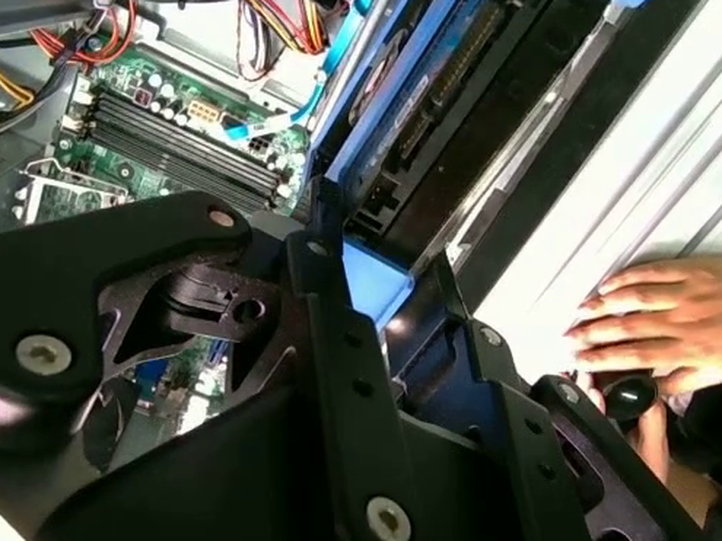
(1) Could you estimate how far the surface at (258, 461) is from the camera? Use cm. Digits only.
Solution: 7.2
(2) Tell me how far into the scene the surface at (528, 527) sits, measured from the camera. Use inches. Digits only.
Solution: 3.0
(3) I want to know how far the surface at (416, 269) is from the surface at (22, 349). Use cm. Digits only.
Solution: 9.5
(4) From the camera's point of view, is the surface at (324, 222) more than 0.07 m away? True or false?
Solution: True
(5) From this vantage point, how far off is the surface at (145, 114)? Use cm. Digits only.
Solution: 38.1
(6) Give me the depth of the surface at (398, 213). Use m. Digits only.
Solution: 0.135
